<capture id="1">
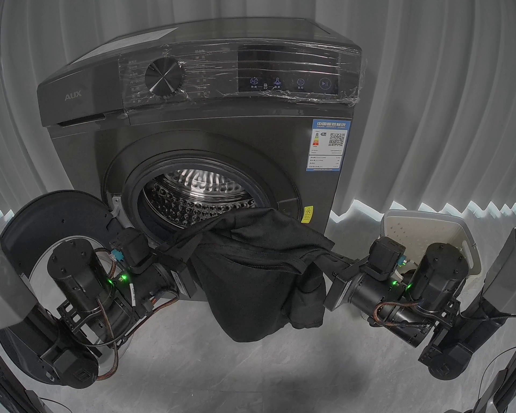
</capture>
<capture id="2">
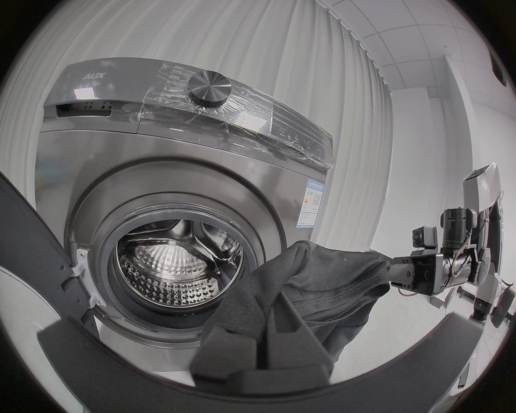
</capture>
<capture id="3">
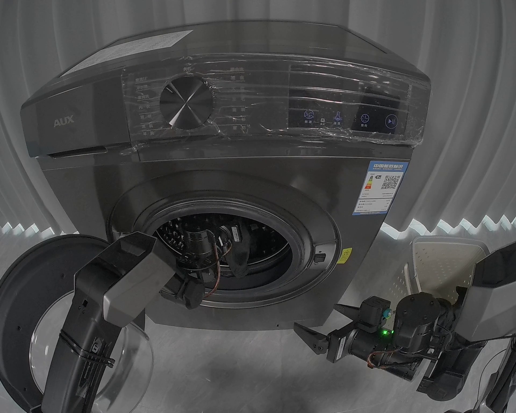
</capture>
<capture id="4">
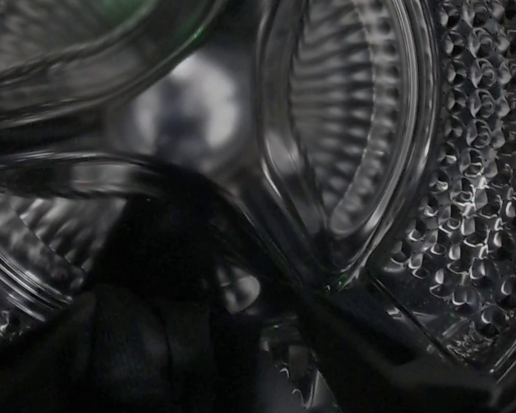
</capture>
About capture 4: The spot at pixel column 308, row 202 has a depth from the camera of 247 mm.
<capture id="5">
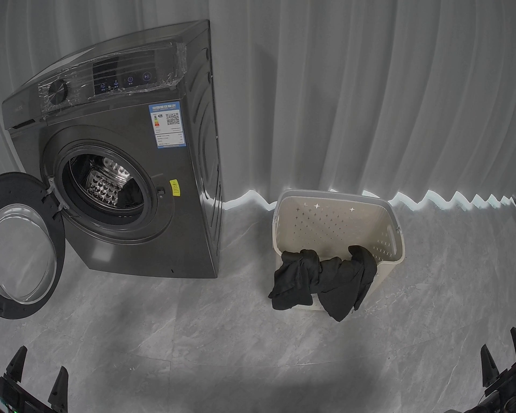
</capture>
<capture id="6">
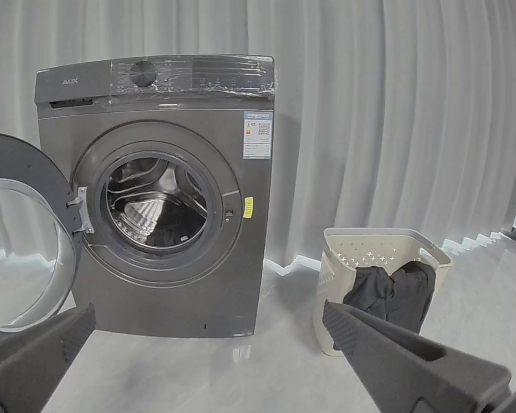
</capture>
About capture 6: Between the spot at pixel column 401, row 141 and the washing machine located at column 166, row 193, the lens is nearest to the washing machine located at column 166, row 193.
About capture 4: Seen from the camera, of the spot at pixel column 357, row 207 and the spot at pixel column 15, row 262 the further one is the spot at pixel column 357, row 207.
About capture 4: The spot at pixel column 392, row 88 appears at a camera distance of 261 mm.
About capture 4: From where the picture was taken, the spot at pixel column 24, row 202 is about 170 mm away.
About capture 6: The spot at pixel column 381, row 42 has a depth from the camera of 905 mm.
